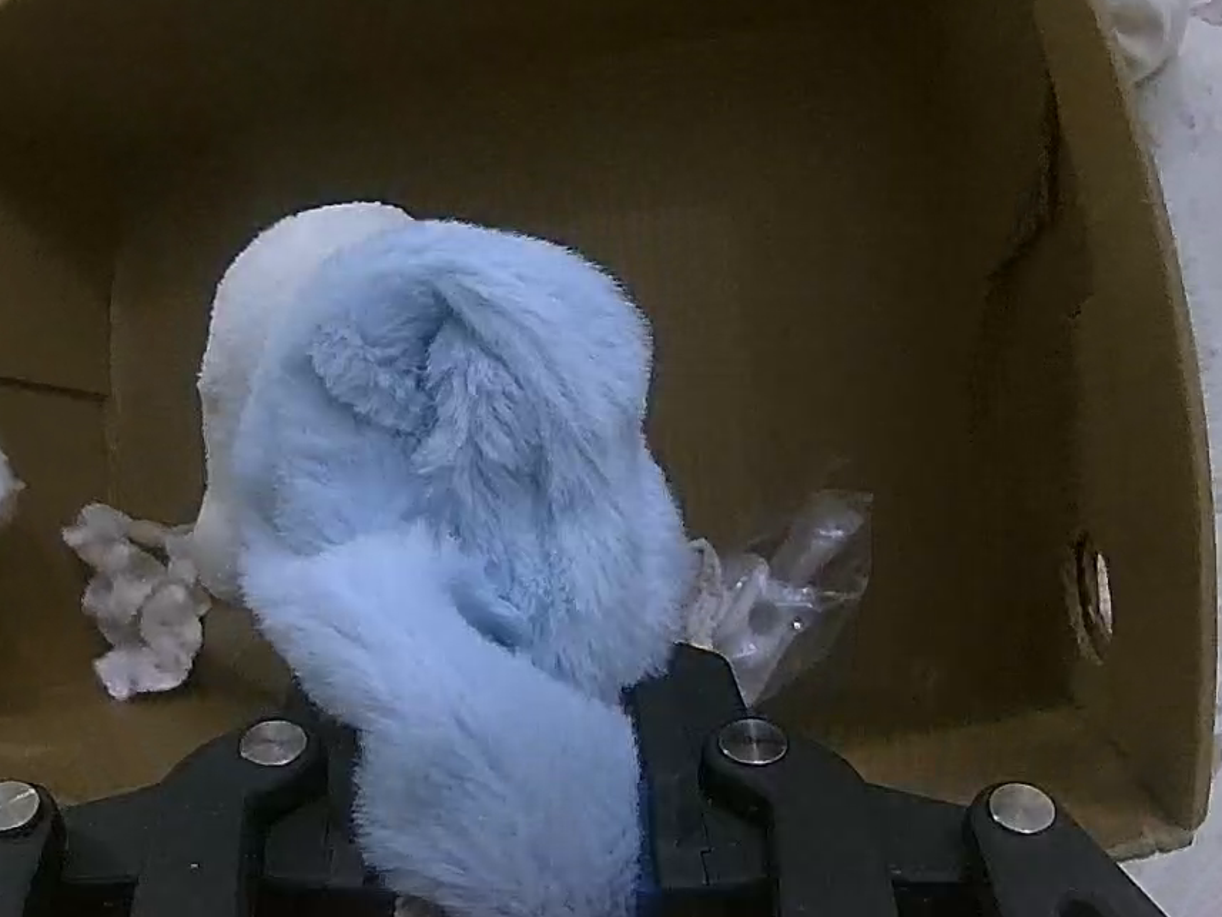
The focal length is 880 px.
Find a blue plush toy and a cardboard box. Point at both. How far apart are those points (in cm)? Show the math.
Blue plush toy: pixel (455, 511), depth ≈ 8.7 cm
Cardboard box: pixel (1111, 168), depth ≈ 10.3 cm
Gap across the image ≈ 10.1 cm
Depth gap = 10.3 − 8.7 = 1.6 cm
Straight-line distance = √(gap across the image² + depth gap²) = √(10.1² + 1.6²) = 10.2 cm
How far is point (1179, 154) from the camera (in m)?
0.20
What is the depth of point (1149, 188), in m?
0.09
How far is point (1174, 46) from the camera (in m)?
0.20
